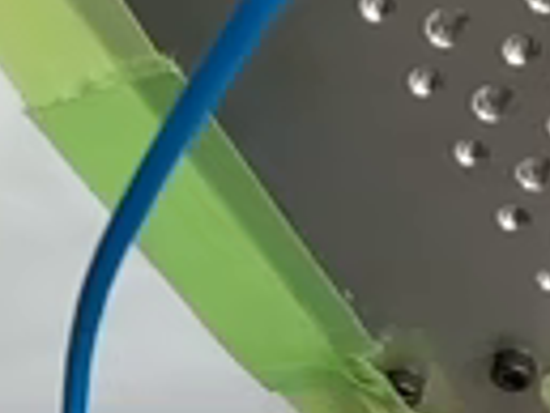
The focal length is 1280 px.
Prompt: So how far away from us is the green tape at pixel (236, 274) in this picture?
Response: Approximately 32.9 cm

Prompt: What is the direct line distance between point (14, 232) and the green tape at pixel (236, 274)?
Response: Approximately 6.2 cm

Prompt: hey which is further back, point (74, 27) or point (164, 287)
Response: Point (164, 287)

